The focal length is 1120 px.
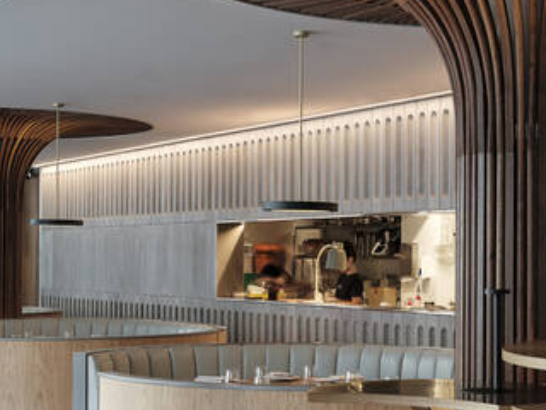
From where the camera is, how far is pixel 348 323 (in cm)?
1228

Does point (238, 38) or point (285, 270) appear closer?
point (238, 38)

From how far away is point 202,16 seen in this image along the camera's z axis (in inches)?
290

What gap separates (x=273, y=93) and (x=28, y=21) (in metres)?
3.62

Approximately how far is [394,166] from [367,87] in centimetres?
143

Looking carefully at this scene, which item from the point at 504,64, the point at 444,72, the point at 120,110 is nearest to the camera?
the point at 504,64

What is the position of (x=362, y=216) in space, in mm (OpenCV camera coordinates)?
(980, 121, 12253)

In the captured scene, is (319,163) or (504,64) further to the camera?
(319,163)

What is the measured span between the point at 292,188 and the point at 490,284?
813 cm

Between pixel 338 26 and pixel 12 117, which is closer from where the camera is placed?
pixel 338 26

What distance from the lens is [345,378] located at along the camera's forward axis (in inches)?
297

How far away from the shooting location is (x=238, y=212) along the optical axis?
14.2 m

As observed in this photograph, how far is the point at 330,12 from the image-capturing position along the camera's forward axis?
7150mm

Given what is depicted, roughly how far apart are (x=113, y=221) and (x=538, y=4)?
12439 mm

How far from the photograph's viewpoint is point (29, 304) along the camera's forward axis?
19.9 metres

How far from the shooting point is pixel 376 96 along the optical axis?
11.1 meters

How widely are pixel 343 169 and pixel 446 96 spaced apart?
1.87m

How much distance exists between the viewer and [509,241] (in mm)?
5251

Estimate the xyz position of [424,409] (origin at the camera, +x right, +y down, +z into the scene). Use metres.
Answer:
(0.63, 0.85, 4.64)

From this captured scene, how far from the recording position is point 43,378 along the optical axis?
930 cm

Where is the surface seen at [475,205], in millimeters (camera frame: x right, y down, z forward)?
(976, 3, 5375)

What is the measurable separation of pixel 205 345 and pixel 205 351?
71 millimetres

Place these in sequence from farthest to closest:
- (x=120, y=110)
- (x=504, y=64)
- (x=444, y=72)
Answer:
(x=120, y=110), (x=444, y=72), (x=504, y=64)
